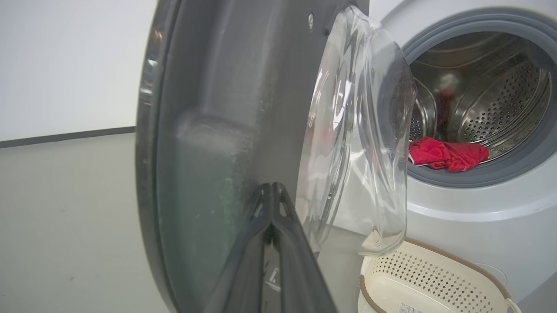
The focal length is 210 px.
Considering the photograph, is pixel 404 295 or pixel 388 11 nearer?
pixel 388 11

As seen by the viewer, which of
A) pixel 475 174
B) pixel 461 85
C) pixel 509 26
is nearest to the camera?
pixel 509 26

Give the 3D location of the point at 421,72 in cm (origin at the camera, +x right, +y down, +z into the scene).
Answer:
(45.7, -25.1, 66.4)

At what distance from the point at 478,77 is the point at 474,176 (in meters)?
0.364

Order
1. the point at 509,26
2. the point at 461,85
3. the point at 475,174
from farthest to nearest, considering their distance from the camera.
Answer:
the point at 461,85, the point at 475,174, the point at 509,26

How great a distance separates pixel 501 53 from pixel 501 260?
0.514 m

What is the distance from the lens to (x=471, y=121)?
25.07 inches

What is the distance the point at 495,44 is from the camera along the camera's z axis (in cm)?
51.4

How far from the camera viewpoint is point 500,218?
404 mm

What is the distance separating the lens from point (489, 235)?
0.427 m

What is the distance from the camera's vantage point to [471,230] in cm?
44.3

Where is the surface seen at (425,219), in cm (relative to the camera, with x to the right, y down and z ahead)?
(34.6, 16.3, 48.7)

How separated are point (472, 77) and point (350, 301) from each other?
708 mm

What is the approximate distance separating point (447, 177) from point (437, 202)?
0.228ft

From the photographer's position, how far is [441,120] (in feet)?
2.263

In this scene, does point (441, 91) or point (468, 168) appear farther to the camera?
point (441, 91)

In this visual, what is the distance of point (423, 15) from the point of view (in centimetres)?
34.8

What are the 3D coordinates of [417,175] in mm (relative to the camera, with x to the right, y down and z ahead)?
(314, 58, 474)

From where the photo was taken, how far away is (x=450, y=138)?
0.688m

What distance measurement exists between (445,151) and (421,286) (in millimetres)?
354

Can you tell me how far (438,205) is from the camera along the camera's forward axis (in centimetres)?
47.4

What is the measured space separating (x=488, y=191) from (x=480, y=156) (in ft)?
0.305

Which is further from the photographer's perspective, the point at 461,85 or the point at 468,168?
the point at 461,85
